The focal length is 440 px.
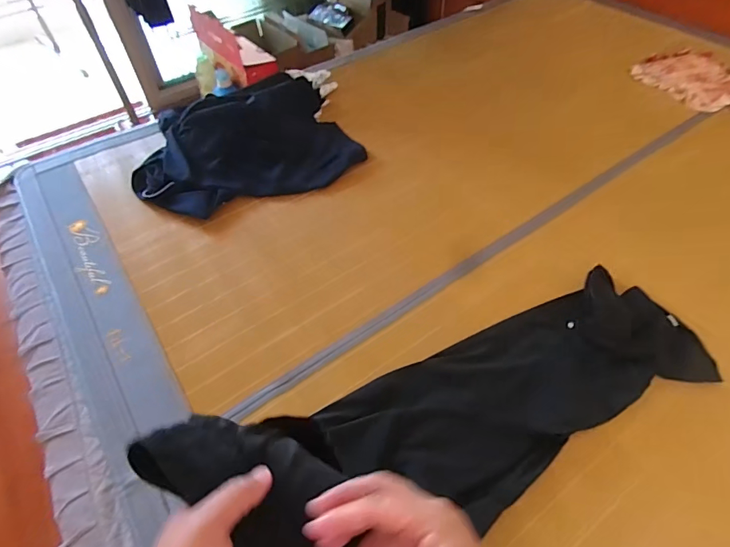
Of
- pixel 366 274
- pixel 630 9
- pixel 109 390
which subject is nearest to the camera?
pixel 109 390

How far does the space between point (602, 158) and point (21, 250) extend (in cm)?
145.8

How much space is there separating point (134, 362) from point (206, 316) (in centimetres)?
14.3

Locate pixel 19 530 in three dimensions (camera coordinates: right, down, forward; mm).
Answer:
(-975, 723, 1210)

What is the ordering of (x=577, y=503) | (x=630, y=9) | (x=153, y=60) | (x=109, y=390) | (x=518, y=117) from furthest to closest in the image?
(x=153, y=60), (x=630, y=9), (x=518, y=117), (x=109, y=390), (x=577, y=503)

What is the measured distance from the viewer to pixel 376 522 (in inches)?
11.50

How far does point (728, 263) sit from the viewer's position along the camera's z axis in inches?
40.75

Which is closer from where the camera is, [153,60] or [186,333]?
[186,333]

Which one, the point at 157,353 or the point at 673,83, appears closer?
the point at 157,353

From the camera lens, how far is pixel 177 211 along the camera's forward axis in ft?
3.205

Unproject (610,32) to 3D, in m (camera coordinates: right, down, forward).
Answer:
(0.820, -0.809, 1.493)

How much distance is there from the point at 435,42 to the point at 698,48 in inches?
32.63

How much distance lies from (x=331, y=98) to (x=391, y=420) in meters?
0.986

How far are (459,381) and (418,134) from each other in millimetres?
737

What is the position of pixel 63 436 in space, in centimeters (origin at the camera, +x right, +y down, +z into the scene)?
(-48.7, 26.2, 69.4)

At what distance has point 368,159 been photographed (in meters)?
1.117

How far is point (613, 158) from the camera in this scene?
1217mm

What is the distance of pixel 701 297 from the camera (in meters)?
1.026

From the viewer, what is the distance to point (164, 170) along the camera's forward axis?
3.358 ft

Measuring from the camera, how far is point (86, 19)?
1.443m

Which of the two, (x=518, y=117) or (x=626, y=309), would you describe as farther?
(x=518, y=117)

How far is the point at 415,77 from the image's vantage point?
132.5 cm

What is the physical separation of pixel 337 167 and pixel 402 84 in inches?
16.52
